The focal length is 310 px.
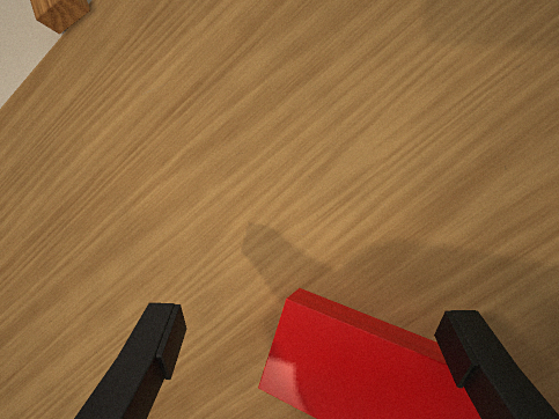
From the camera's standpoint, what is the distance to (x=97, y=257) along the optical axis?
19.7cm

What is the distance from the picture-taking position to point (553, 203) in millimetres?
128

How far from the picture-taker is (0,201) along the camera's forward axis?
226 millimetres

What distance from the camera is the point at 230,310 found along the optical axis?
16.8cm

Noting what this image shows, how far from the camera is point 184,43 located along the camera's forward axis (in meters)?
0.19

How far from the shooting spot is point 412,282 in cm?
14.2

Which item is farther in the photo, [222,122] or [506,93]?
[222,122]

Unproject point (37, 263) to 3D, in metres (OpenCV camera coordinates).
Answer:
(-0.165, 0.037, 0.212)

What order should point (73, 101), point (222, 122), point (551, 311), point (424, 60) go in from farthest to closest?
point (73, 101), point (222, 122), point (424, 60), point (551, 311)

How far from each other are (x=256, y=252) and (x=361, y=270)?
55mm

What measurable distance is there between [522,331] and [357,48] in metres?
0.15

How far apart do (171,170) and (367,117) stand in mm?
114

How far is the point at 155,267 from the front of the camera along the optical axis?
0.18m

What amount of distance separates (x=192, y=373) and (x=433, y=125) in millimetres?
179

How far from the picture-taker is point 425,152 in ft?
0.47

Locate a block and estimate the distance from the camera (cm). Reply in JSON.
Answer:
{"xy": [362, 373], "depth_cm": 12.2}

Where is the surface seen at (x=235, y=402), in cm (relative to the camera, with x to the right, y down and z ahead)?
(-2.3, 10.3, 16.4)

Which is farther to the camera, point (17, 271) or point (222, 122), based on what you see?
point (17, 271)
